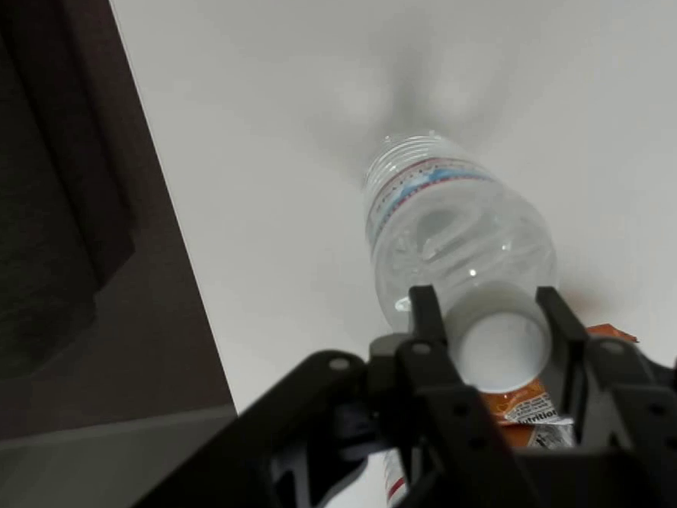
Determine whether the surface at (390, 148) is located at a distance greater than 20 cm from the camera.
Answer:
Yes
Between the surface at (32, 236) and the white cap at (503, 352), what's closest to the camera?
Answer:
The white cap at (503, 352)
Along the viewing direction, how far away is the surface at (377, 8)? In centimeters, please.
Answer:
29.8 cm
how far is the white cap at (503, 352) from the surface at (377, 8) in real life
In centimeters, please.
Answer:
22.3 cm
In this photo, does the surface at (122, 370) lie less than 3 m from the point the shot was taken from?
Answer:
Yes
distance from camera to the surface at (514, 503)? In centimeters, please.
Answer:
7.1 cm
